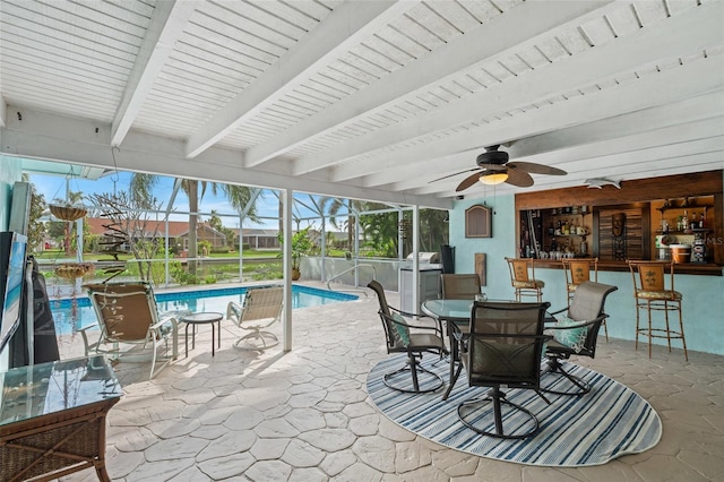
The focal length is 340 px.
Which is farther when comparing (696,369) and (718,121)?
(696,369)

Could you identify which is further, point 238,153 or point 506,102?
point 238,153

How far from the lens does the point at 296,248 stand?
12.3 meters

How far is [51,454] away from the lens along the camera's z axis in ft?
5.33

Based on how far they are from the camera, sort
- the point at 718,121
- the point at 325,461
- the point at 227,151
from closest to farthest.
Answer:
the point at 325,461, the point at 718,121, the point at 227,151

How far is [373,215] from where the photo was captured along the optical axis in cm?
1152

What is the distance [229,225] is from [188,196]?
157 cm

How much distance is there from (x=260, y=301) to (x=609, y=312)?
5460 millimetres

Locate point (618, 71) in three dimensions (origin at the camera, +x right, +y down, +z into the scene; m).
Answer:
(1.37, -0.91, 1.83)

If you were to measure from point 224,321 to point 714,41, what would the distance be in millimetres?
7122

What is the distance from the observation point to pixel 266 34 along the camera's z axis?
180 centimetres

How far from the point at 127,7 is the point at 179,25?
1.12ft

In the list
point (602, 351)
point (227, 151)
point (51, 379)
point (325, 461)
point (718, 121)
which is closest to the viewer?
point (51, 379)

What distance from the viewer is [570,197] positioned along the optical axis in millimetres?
5922

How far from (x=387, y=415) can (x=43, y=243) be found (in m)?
4.63

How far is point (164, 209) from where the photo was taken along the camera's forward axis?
33.2 feet

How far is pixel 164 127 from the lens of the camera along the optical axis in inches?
128

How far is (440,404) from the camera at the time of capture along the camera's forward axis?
317 centimetres

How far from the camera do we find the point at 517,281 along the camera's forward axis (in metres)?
5.82

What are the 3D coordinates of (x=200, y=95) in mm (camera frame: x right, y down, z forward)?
(-1198, -1081, 2541)

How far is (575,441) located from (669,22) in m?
2.75

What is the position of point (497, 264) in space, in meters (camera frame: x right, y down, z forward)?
(2.76, 0.47, 6.97)

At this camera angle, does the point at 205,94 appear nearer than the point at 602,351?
Yes
